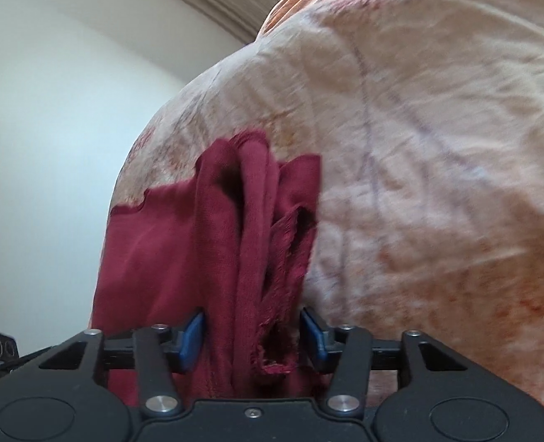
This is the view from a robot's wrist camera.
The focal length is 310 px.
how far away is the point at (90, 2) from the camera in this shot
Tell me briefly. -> Looks like 130.9 cm.
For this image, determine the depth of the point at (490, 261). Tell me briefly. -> Roughly 10.7 cm.
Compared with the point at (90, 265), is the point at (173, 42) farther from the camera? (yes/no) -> Yes
